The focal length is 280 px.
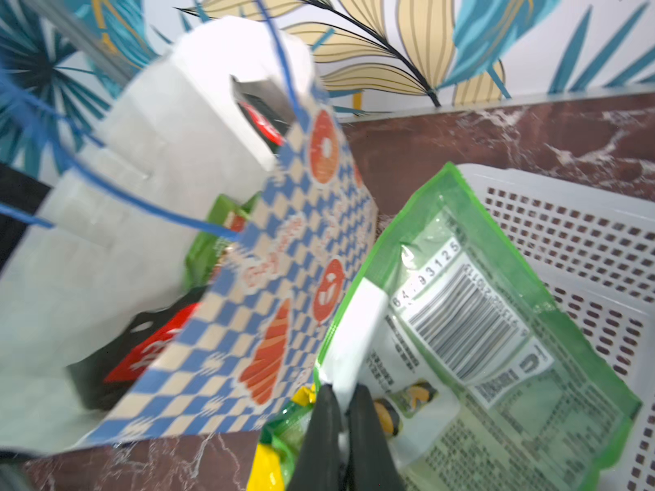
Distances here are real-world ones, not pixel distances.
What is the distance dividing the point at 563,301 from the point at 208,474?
18.83 inches

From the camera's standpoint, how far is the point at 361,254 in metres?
0.289

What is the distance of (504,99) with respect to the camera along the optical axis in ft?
1.431

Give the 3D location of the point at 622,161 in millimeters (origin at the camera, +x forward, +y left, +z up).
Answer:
(314, -364, 96)

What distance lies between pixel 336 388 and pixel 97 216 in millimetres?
277

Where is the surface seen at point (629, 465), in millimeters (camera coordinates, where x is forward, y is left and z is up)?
(210, -245, -166)

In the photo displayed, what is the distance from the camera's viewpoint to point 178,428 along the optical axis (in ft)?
0.486

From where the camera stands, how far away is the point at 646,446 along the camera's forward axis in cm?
20.8

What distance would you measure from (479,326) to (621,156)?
1.322 ft

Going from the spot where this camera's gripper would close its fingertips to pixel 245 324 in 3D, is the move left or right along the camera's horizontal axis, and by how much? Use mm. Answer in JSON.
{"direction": "left", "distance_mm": 50}

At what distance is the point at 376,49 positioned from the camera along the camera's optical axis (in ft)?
1.444

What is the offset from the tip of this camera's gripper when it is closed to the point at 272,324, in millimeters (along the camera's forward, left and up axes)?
(76, 40, 5)

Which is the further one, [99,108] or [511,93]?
[99,108]

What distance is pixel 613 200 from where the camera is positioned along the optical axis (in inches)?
8.48

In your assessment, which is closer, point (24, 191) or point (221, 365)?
point (221, 365)

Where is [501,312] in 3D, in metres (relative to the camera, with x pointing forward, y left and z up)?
(0.097, -0.064, -0.023)

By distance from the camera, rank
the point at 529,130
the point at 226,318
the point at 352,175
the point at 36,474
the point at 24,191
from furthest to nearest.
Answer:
the point at 36,474 → the point at 24,191 → the point at 529,130 → the point at 352,175 → the point at 226,318

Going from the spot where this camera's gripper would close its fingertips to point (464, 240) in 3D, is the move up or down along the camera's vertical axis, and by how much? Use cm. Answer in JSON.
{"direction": "up", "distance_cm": 5.1}

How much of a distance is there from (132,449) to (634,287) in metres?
0.667

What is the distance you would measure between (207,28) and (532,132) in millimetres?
426

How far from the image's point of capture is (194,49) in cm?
27.9

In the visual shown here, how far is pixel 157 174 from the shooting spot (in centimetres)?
29.7

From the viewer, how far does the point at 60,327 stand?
0.228m

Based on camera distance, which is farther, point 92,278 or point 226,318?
point 92,278

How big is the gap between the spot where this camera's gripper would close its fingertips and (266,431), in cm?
3.2

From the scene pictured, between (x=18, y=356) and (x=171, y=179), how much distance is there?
0.586ft

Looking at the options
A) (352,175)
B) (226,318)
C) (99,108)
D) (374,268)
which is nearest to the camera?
(374,268)
